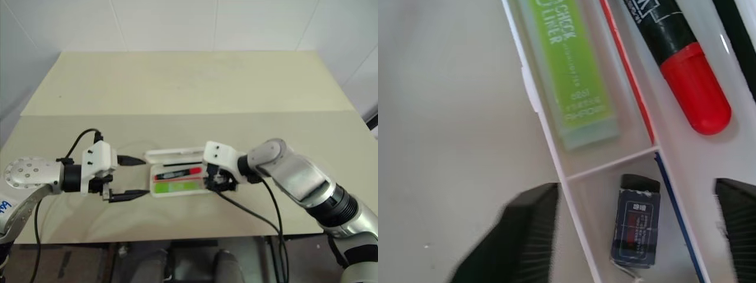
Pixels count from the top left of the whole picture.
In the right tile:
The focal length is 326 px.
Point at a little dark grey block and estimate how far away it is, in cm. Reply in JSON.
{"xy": [635, 231], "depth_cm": 12.7}
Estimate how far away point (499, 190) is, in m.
0.134
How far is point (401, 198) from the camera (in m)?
0.135
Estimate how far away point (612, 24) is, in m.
0.137
